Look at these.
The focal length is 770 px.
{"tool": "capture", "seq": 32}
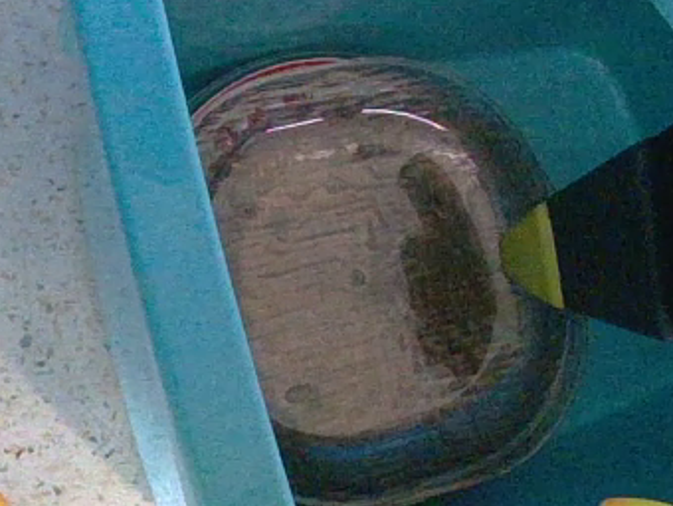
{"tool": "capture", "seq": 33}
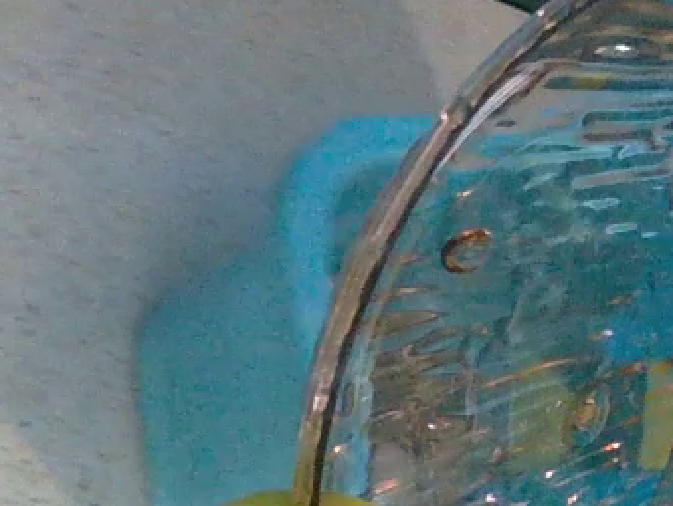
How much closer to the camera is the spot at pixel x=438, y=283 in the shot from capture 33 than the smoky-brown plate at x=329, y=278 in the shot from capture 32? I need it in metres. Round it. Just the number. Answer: 0.16
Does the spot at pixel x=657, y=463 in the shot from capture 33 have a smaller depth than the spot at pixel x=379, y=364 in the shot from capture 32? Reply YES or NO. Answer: YES
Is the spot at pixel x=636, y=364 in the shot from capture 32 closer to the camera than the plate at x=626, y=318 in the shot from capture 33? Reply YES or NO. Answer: NO
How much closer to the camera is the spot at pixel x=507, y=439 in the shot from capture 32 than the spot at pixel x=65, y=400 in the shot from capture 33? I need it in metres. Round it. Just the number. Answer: 0.06
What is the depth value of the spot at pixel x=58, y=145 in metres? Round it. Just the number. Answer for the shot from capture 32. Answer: 0.29
